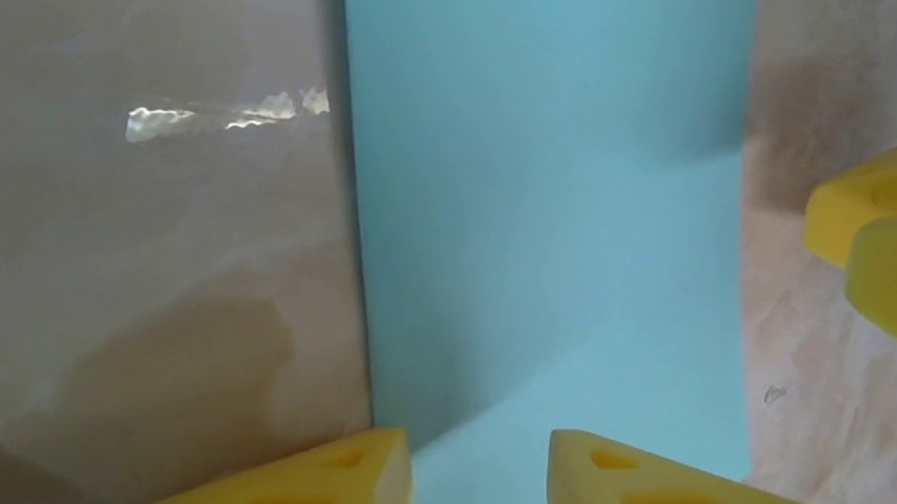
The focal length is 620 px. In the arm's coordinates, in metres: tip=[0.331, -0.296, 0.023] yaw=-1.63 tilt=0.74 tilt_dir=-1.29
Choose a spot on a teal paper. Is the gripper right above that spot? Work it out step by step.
Teal paper: at (550, 3)
Where the gripper would land: (446, 435)
Gap right in the picture: about 0.019 m
Gap up in the picture: about 0.068 m
Picture right, in the arm's axes = (cos(yaw), sin(yaw)) = (cos(-1.63), sin(-1.63)) = (-0.059, -0.998)
Picture up, in the arm's axes = (-sin(yaw), cos(yaw)) = (0.998, -0.059)
Move = gap right * picture right + gap up * picture up = 0.019 * (-0.059, -0.998) + 0.068 * (0.998, -0.059) = (0.067, -0.023) m
Goal = tip + move = (0.331, -0.296) + (0.067, -0.023) = (0.398, -0.319) m
Length of the move = sqrt(0.067^2 + (-0.023)^2) = 0.071 m
Lined up (within 0.02 m)? 0.071 >= 0.02, so no
